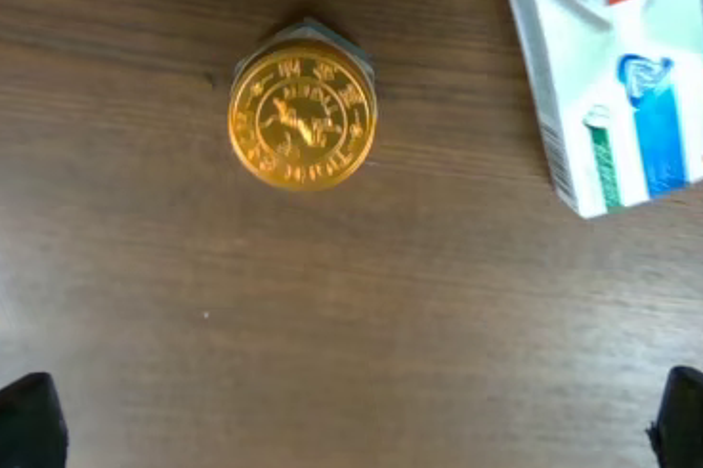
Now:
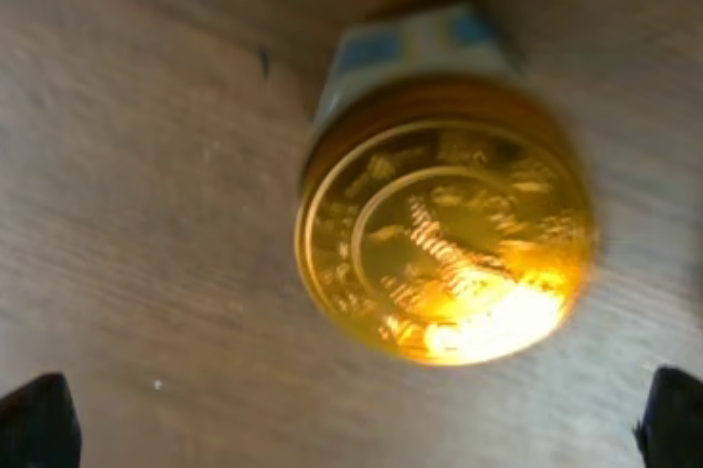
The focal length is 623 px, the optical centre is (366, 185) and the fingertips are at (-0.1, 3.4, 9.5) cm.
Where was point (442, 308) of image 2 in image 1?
[309, 154]
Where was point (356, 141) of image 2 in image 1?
[243, 81]
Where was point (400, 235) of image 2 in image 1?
[276, 120]
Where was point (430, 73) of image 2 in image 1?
[271, 42]
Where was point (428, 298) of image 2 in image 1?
[300, 151]
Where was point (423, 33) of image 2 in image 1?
[281, 34]
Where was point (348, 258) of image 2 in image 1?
[257, 140]
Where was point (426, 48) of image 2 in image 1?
[277, 36]
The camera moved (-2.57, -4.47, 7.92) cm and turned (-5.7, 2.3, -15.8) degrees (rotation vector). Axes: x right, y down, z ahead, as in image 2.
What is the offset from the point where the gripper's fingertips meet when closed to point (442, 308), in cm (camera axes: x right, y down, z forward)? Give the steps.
Match in image 1: (309, 154)
Lens distortion: small
Without the rotation = (309, 154) rotated by (5.7, -2.3, 15.8) degrees = (303, 74)
Shift in y = 74 - 308 = -234 px
Pixels from centre = 74 - 185 = -111 px
Depth = (focal length * move down - pixels from centre * move ahead) / shift = (623 * (-4.47) - (-111) * 7.92) / (-234) = (-2784.81 - (-879.12)) / (-234) = -1905.69 / (-234) = 8.1 cm
Right of the camera = (x - centre x) * depth / focal length = (442 - 366) * 8.1 / 623 = 1.0 cm
Down from the camera = (y - centre y) * depth / focal length = (308 - 185) * 8.1 / 623 = 1.6 cm
From the fingertips = (right, down, depth) - fingertips = (1.0, 1.6, 8.1) - (-0.1, 3.4, 9.5) = (1.1, -1.8, -1.4) cm
Is that point where the fingertips would close? no
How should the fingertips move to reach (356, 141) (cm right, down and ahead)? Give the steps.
Match in image 1: (243, 81)
Lens distortion: small
Without the rotation = (243, 81) rotated by (5.7, -2.3, 15.8) degrees = (257, -19)
Shift in y = -19 - 141 = -160 px
Pixels from centre = -19 - 185 = -204 px
Depth = (focal length * move down - pixels from centre * move ahead) / shift = (623 * (-4.47) - (-204) * 7.92) / (-160) = (-2784.81 - (-1615.68)) / (-160) = -1169.13 / (-160) = 7.3 cm
Right of the camera = (x - centre x) * depth / focal length = (356 - 366) * 7.3 / 623 = -0.1 cm
Down from the camera = (y - centre y) * depth / focal length = (141 - 185) * 7.3 / 623 = -0.5 cm
From the fingertips = (right, down, depth) - fingertips = (-0.1, -0.5, 7.3) - (-0.1, 3.4, 9.5) = (0.0, -3.9, -2.2) cm
Is that point where the fingertips would close? no
